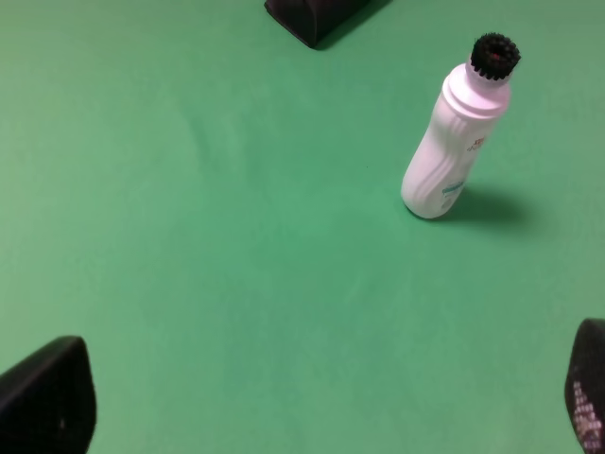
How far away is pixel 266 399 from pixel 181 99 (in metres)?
0.257

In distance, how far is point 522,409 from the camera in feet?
1.188

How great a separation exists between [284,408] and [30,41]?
38.0cm

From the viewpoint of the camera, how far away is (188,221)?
415 mm

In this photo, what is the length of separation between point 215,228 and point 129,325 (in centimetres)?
9.0

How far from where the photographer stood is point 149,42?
1.677 ft

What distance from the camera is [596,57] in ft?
1.791

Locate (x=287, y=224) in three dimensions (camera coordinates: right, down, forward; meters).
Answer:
(-0.011, -0.001, 0.421)

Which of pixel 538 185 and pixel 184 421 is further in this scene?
pixel 538 185

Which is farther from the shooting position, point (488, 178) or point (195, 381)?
point (488, 178)

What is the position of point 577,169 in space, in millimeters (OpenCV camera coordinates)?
(222, -45, 469)

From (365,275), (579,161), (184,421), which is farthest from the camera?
(579,161)

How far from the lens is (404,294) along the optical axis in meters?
0.398

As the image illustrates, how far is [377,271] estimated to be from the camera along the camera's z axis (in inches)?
15.97

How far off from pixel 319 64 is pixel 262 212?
16.7cm

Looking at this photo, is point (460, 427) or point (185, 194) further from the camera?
point (185, 194)

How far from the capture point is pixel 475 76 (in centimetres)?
31.1

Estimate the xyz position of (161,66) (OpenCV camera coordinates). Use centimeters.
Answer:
(-12.1, -13.6, 49.6)

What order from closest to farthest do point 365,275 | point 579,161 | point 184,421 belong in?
point 184,421 → point 365,275 → point 579,161

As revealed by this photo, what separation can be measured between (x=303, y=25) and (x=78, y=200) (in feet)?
0.823

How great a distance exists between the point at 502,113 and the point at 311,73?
0.220m

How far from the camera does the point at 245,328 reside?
37.5 centimetres

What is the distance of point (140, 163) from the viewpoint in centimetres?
43.9
